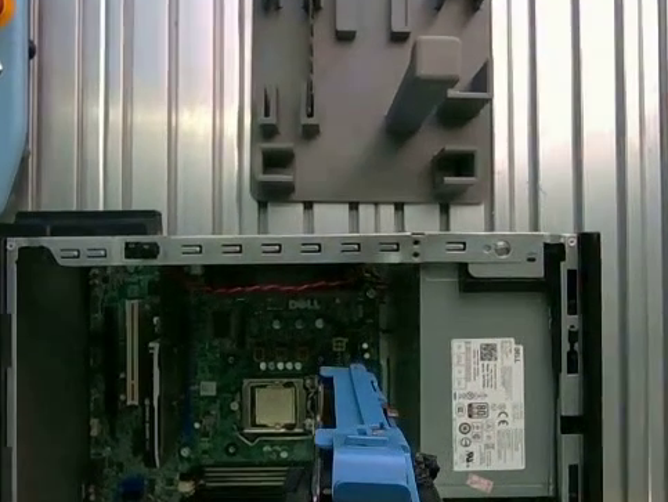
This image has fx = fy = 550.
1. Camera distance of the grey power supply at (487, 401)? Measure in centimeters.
31.8cm
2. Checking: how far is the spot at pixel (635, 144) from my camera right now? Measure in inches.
19.5in
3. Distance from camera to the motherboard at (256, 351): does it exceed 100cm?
no
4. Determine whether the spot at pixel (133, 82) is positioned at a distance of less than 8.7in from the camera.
no
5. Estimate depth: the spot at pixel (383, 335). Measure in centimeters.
46.3cm
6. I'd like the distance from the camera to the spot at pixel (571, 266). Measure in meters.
0.315m
